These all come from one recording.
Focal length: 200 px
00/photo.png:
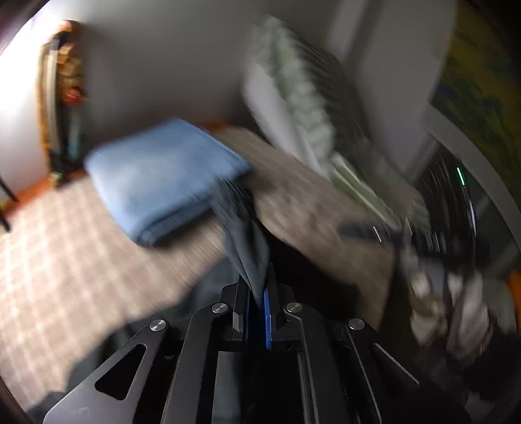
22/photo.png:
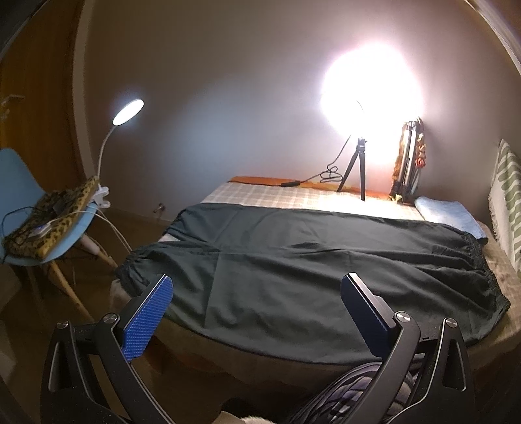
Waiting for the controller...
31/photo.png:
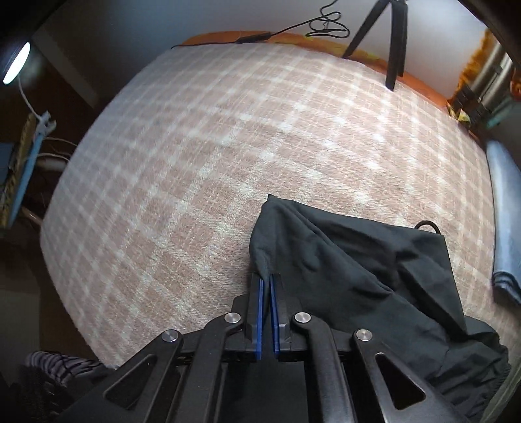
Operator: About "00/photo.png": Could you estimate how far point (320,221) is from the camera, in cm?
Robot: 31.2 centimetres.
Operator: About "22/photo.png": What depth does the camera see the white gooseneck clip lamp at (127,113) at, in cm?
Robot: 38.0 centimetres.
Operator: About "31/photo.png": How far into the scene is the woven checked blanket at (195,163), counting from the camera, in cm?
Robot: 20.0 centimetres.
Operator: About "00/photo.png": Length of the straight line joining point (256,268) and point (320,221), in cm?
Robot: 23.2 centimetres.
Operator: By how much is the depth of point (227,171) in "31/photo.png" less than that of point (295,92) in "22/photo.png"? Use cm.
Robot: 36.1 centimetres.
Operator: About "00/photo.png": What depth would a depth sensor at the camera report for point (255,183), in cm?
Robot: 33.4 centimetres.
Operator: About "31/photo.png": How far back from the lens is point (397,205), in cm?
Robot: 16.8 centimetres.
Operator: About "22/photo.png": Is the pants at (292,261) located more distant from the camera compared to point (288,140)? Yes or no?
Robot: No.
